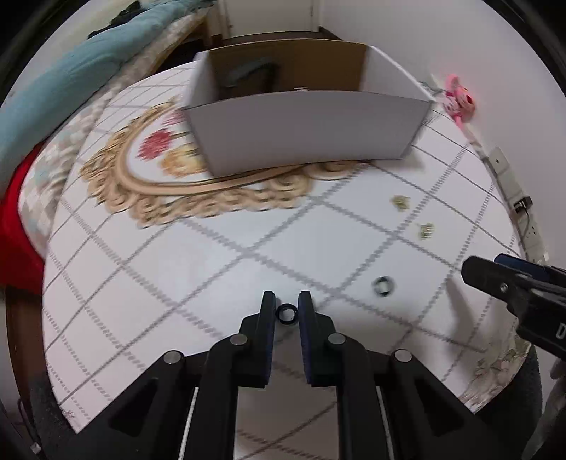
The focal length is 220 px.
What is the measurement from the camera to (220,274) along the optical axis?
0.438 ft

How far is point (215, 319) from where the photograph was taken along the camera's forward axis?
0.123 meters

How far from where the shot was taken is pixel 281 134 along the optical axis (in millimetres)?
131

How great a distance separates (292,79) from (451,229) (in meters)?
0.214

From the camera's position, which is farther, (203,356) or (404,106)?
(404,106)

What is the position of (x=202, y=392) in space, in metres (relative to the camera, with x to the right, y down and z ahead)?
(-0.023, 0.042, 0.046)

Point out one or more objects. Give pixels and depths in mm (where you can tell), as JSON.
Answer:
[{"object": "blue blanket", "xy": [60, 88]}, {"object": "open white cardboard box", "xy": [308, 131], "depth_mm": 131}, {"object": "small black ring", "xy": [286, 314]}, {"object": "white table", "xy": [212, 269], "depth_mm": 135}, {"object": "red cloth", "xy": [14, 219]}]

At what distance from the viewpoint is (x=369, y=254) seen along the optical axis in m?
0.138

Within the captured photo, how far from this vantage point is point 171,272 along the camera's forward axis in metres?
0.133

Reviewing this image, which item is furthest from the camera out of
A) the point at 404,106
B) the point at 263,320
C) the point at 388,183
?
the point at 388,183

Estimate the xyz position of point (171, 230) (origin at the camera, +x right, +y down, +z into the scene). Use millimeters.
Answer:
(-84, -8, 145)

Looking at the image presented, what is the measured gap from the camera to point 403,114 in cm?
11.7

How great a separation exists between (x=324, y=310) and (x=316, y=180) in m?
0.094

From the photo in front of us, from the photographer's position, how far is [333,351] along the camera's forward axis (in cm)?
6.8

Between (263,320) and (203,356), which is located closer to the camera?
(203,356)

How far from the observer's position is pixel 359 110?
0.378ft

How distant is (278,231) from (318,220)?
1.12 inches

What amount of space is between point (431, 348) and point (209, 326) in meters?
0.151
